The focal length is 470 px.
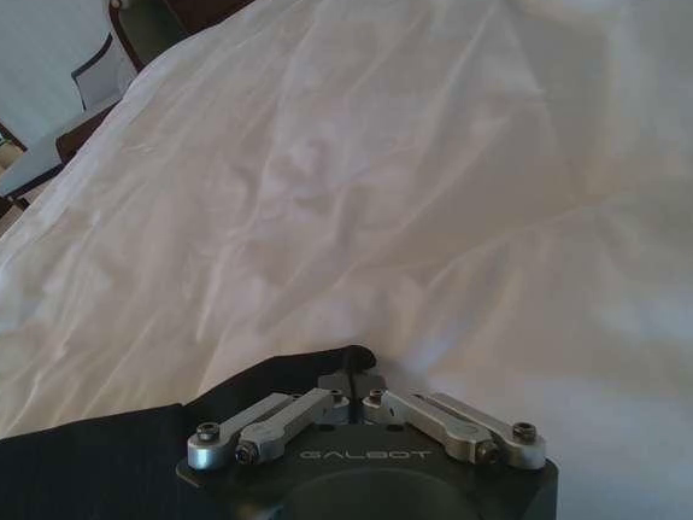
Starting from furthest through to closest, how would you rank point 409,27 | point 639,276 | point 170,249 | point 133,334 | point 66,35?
point 66,35 → point 409,27 → point 170,249 → point 133,334 → point 639,276

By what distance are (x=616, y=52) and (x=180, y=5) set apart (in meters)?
2.949

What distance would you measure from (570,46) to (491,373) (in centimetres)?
27.2

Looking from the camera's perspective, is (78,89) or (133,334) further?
(78,89)

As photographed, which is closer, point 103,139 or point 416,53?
point 416,53

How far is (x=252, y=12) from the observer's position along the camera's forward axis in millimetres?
1077

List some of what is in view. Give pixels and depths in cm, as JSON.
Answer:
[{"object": "shirt", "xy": [66, 477], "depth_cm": 25.7}]

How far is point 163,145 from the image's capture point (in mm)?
672

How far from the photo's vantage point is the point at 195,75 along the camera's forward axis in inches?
35.44

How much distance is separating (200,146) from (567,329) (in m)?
0.508

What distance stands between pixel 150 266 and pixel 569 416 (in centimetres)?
38.6

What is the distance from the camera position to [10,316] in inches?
19.65

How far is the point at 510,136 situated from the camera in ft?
1.026

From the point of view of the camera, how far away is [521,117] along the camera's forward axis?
0.320m

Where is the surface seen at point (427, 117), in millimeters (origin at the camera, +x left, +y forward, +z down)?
(-63, 377, -112)

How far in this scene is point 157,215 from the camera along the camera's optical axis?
19.89 inches

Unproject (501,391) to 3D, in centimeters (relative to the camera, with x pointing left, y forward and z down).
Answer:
(-6.0, 18.2, 5.1)

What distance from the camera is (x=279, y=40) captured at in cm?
76.3
